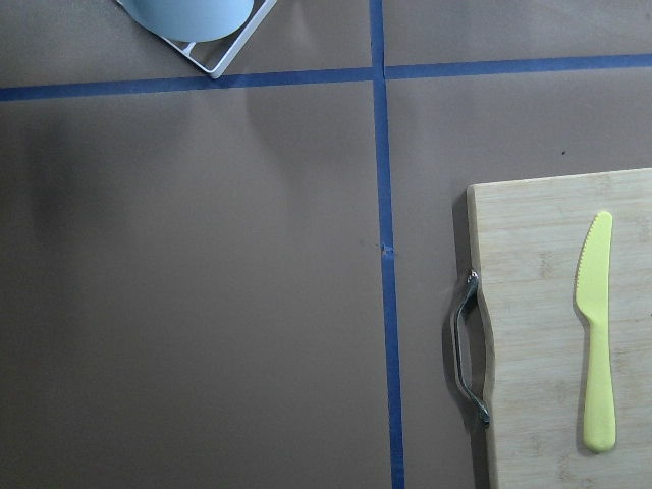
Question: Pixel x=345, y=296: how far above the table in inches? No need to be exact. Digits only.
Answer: 0

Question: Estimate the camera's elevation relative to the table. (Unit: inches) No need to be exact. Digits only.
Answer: 14

